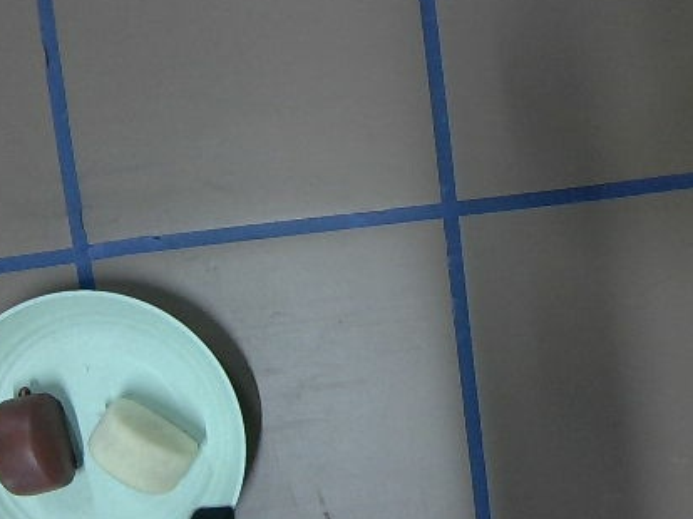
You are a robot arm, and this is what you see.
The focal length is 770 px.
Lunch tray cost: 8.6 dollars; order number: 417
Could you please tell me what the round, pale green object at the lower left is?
It is a plate.
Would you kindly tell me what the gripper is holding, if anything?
Nothing that can be seen
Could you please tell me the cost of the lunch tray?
The lunch tray costs 8.6 dollars.
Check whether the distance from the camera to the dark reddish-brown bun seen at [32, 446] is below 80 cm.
yes
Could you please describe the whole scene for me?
A grey surface is marked with lines of blue tape that cross to form a grid. At the lower left, partly out of view, is a pale green plate with a cream-white, bun-like item and a dark reddish-brown one on it. A small black shape shows at the bottom edge.
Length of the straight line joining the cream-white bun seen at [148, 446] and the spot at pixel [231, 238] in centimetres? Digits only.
13.8
